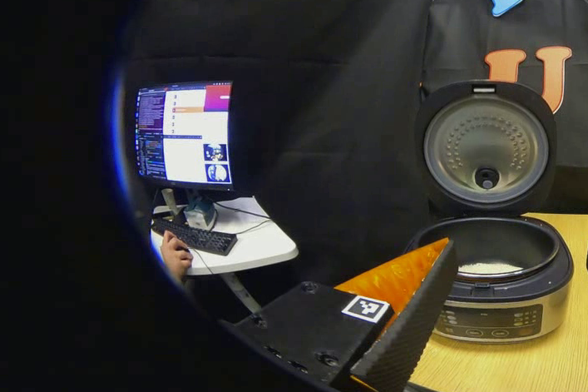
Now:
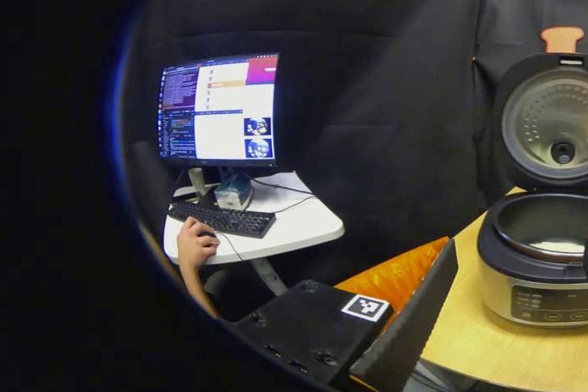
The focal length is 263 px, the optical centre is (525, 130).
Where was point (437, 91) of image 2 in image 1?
[384, 117]
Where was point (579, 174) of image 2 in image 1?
[505, 198]
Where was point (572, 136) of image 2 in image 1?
[494, 161]
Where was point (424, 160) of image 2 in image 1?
[375, 185]
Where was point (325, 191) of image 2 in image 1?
[281, 215]
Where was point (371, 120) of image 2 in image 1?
[322, 146]
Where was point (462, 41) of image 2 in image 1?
[409, 66]
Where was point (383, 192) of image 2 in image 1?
[338, 217]
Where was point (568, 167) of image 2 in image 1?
[494, 192]
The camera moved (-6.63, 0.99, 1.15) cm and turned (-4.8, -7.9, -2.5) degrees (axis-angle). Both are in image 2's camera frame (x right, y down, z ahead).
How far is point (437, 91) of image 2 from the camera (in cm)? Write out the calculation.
Same point in image 1: (384, 117)
Lens distortion: too large to triangulate
Depth ≈ 89.5 cm
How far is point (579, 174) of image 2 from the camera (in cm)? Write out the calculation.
Same point in image 1: (505, 198)
Lens distortion: too large to triangulate
Depth ≈ 40.8 cm
